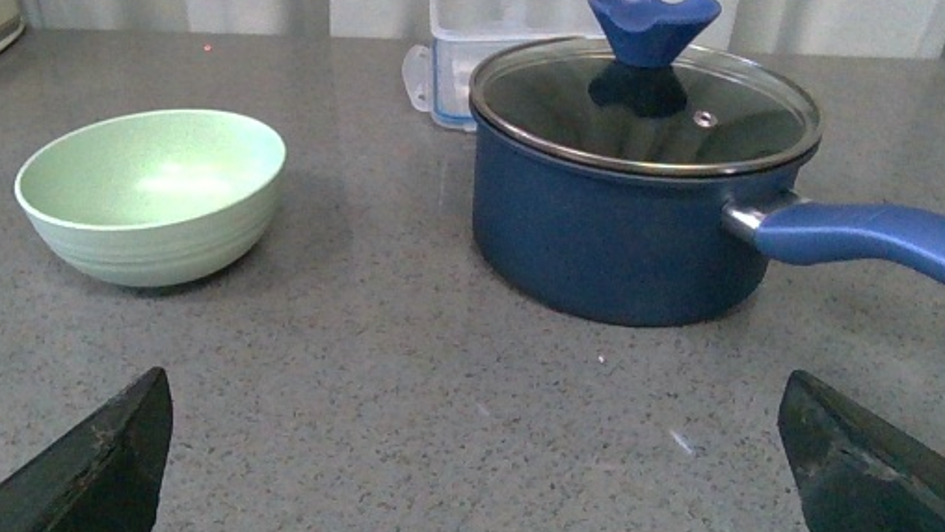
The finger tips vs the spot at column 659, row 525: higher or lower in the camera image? Higher
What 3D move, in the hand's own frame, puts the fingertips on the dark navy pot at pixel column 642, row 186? Right by 3.7 inches / down by 3.0 inches / forward by 8.1 inches
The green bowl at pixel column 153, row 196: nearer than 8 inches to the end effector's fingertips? Nope
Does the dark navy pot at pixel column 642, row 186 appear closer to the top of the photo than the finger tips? Yep
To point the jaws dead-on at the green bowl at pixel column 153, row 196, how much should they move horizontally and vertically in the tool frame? Left by 6.2 inches / down by 5.4 inches
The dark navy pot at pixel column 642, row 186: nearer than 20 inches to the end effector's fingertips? Yep
